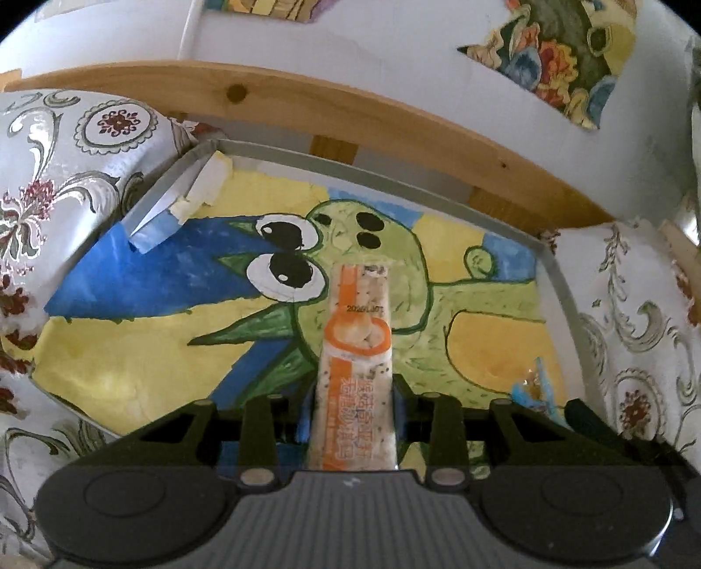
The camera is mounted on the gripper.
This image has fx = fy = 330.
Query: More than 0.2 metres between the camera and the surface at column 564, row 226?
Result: yes
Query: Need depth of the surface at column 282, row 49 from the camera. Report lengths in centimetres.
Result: The surface at column 282, row 49 has a depth from the camera of 26.4 centimetres.
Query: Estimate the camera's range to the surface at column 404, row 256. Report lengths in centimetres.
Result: From the lens, the surface at column 404, row 256 is about 25.9 centimetres away.
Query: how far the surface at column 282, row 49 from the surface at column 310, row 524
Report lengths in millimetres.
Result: A straight line from the surface at column 282, row 49 to the surface at column 310, row 524 would be 387 millimetres long.
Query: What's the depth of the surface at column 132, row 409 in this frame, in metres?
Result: Relative to the camera, the surface at column 132, row 409 sits at a depth of 0.129 metres.
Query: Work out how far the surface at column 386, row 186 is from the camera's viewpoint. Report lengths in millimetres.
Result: The surface at column 386, row 186 sits 278 millimetres from the camera.
